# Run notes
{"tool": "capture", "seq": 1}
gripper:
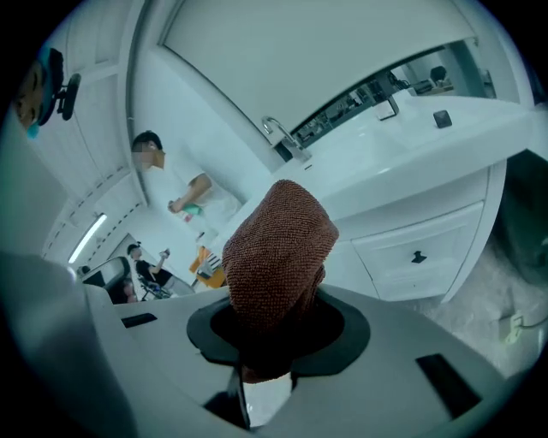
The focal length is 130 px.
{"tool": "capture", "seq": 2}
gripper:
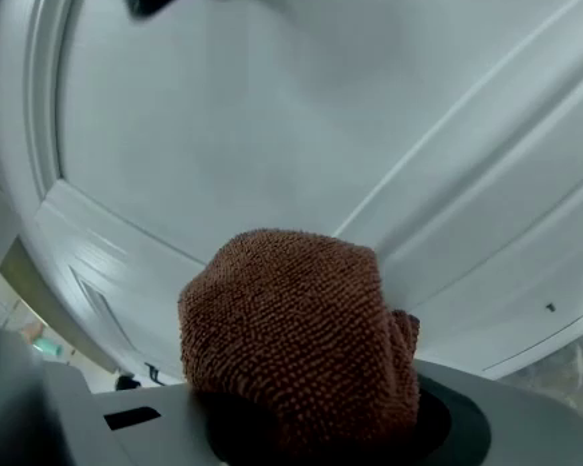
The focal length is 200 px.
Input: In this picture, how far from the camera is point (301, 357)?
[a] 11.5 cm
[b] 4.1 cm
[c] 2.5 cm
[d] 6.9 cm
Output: [d]
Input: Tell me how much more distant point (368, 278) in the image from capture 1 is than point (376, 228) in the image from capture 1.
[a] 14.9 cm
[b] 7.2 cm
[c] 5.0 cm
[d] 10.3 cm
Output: [d]
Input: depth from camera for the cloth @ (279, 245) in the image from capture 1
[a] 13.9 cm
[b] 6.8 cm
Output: [b]
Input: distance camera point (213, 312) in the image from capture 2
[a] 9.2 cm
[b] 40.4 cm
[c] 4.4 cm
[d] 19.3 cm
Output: [a]
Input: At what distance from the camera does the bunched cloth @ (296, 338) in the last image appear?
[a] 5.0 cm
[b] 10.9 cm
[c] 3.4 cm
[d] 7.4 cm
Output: [d]
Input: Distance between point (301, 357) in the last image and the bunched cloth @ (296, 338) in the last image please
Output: 0.8 cm
